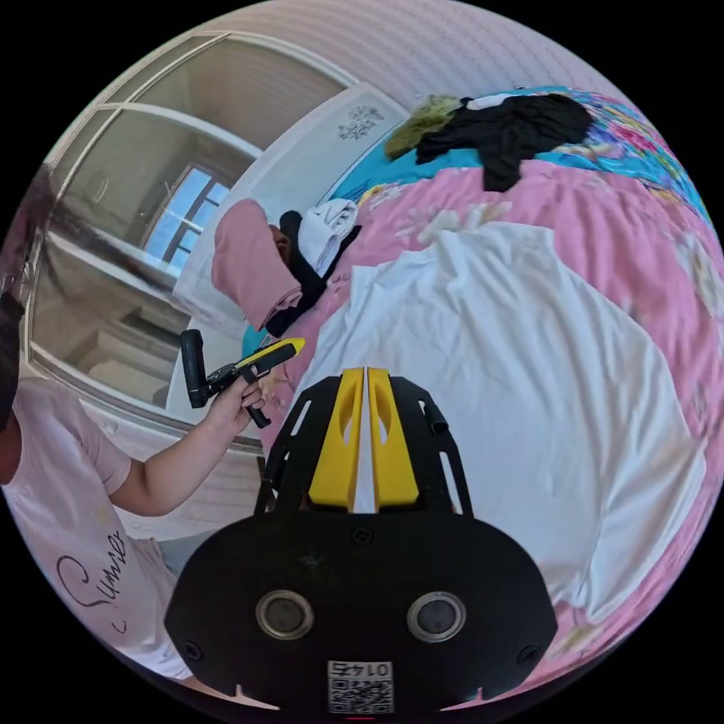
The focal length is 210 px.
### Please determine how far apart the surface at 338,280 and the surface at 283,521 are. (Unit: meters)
approximately 0.580 meters

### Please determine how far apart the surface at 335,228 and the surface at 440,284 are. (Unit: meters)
approximately 0.446 meters

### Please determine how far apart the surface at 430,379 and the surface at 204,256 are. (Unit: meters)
approximately 1.417 meters

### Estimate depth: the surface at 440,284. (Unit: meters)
approximately 0.311 meters

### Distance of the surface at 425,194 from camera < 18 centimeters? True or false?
false

